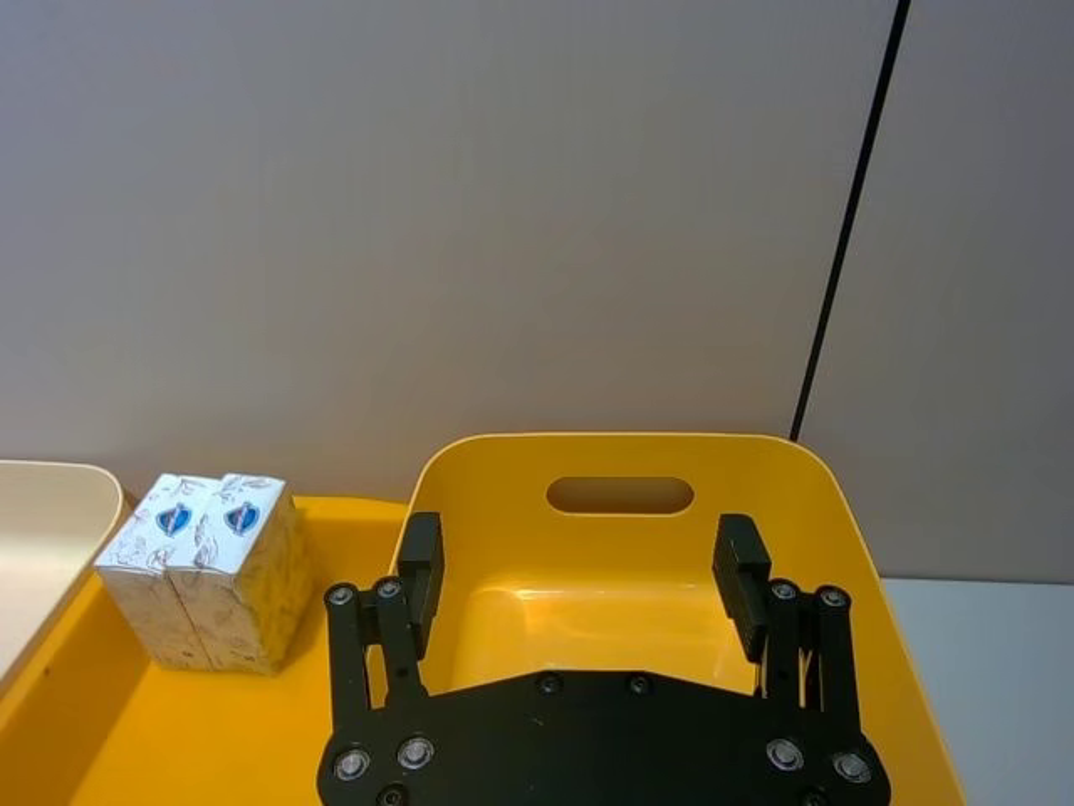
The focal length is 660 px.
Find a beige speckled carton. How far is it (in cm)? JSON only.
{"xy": [244, 583], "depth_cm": 31.5}
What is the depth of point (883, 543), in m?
0.39
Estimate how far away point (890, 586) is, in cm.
39.7
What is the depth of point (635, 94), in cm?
24.0
